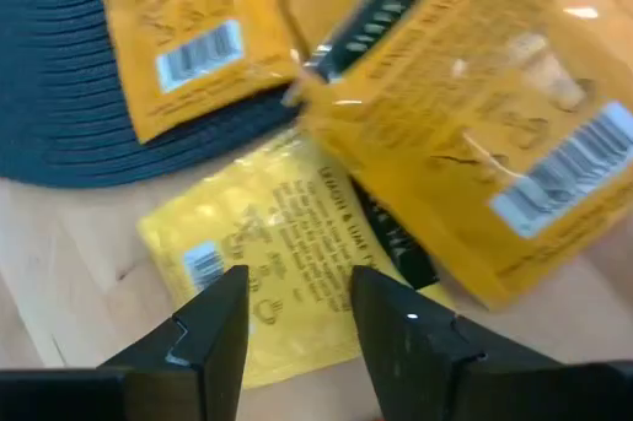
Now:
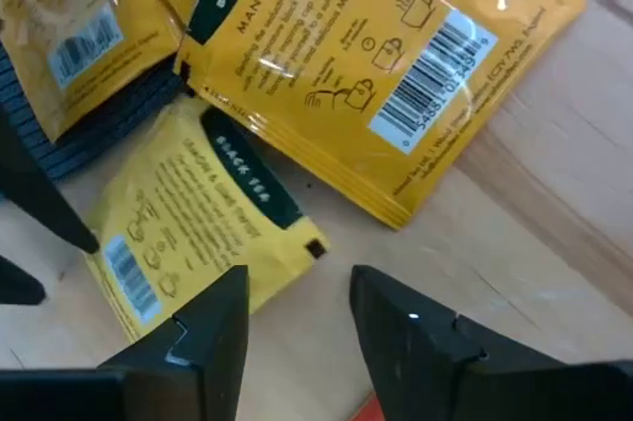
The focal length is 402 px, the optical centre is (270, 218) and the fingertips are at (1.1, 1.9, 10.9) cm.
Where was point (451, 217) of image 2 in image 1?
[562, 308]
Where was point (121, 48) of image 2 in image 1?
[236, 65]
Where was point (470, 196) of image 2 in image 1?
[589, 291]
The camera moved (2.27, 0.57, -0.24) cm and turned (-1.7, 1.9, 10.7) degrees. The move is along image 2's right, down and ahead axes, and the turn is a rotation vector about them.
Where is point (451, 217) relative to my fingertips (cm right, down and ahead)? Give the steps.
Same point in image 1: (562, 308)
Lens distortion: small
Corrected for the turn = (562, 308) rotated by (1.7, -1.9, -10.7) degrees = (551, 241)
Parallax in x = 551 - 451 = 100 px
Pixels from centre = 551 - 270 = 281 px
Depth = (focal length * move right - pixels from centre * move ahead) / parallax = (402 * 2.27 - 281 * (-0.24)) / 100 = (912.54 - (-67.44)) / 100 = 979.98 / 100 = 9.8 cm
Right of the camera = (x - centre x) * depth / focal length = (451 - 270) * 9.8 / 402 = 4.4 cm
Down from the camera = (y - centre y) * depth / focal length = (217 - 218) * 9.8 / 402 = 0.0 cm
Offset = (right, down, depth) - fingertips = (4.4, 0.0, 9.8) - (1.1, 1.9, 10.9) = (3.3, -1.9, -1.1) cm
Between the fingers? no
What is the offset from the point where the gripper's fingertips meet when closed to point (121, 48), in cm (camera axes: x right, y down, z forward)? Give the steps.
Same point in image 1: (236, 65)
Lens distortion: small
Corrected for the turn = (236, 65) rotated by (1.7, -1.9, -10.7) degrees = (193, 61)
Parallax in x = 193 - 121 = 72 px
Pixels from centre = 193 - 270 = -77 px
Depth = (focal length * move right - pixels from centre * move ahead) / parallax = (402 * 2.27 - (-77) * (-0.24)) / 72 = (912.54 - 18.48) / 72 = 894.06 / 72 = 12.4 cm
Right of the camera = (x - centre x) * depth / focal length = (121 - 270) * 12.4 / 402 = -4.6 cm
Down from the camera = (y - centre y) * depth / focal length = (48 - 218) * 12.4 / 402 = -5.2 cm
Offset = (right, down, depth) - fingertips = (-4.6, -5.2, 12.4) - (1.1, 1.9, 10.9) = (-5.7, -7.1, 1.5) cm
Between the fingers? no
